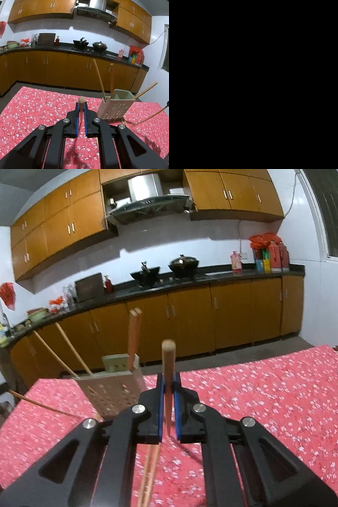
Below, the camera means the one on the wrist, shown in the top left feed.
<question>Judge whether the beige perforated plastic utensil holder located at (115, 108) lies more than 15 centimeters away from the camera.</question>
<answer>yes</answer>
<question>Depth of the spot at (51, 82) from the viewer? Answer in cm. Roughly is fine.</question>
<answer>About 145 centimeters.</answer>
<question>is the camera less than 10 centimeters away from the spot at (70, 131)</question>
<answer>yes</answer>
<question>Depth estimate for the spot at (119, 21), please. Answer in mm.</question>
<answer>Estimated at 1152 millimeters.</answer>
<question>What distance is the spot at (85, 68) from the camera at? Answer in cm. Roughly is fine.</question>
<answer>Somewhere near 138 centimeters.</answer>
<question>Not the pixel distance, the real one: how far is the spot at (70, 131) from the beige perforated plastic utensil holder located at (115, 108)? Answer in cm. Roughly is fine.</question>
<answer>Roughly 25 centimeters.</answer>
